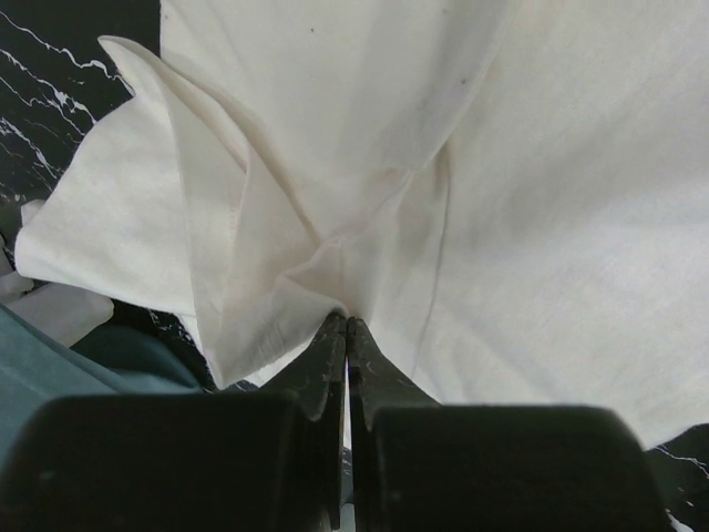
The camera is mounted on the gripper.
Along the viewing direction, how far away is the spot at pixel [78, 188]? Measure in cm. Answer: 18.1 centimeters.
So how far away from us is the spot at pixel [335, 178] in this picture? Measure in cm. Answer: 14.9 centimeters.
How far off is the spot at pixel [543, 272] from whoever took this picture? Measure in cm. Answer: 14.6 centimeters.
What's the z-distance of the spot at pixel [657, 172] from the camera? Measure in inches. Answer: 4.4 inches.
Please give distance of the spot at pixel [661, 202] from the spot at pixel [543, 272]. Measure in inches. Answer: 1.7 inches.
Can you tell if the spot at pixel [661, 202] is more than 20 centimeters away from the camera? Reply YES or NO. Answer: NO.
